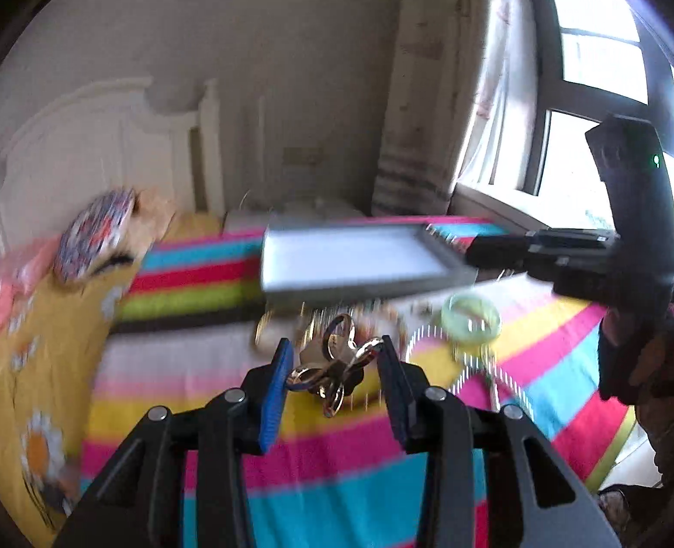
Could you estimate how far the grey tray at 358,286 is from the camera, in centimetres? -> 30.4 centimetres
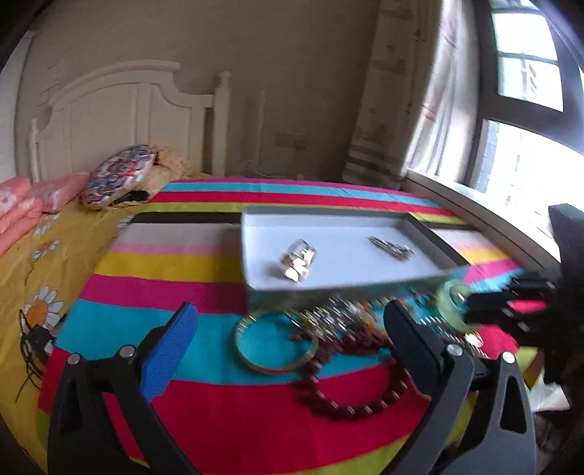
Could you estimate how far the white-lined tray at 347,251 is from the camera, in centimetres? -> 28.9 centimetres
